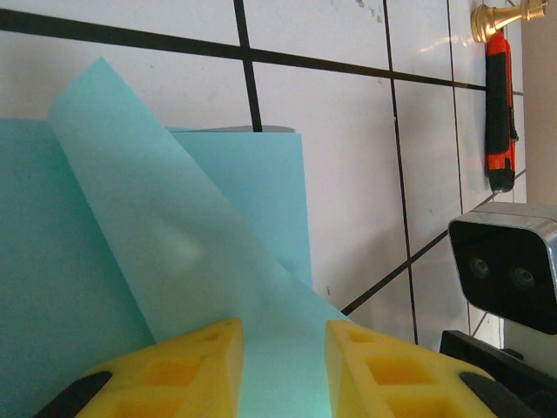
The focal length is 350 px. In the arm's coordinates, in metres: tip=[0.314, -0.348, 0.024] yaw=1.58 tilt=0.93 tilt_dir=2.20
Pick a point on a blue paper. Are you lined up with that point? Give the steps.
Blue paper: at (196, 267)
Going straight down, the gripper lands at: (253, 327)
Gap right in the image ≈ -0.020 m
Gap up in the image ≈ 0.019 m
Image right, in the arm's axes = (cos(yaw), sin(yaw)) = (cos(1.58), sin(1.58)) = (-0.009, 1.000)
Image up, in the arm's axes = (-sin(yaw), cos(yaw)) = (-1.000, -0.009)
Move = gap right × image right + gap up × image up = -0.020 × (-0.009, 1.000) + 0.019 × (-1.000, -0.009) = (-0.019, -0.020) m
New position = tip + move = (0.314, -0.348) + (-0.019, -0.020) = (0.295, -0.368) m
Distance to move = √((-0.019)² + (-0.020)²) = 0.028 m
Lined up (within 0.02 m)? 0.028 ≥ 0.02, so no
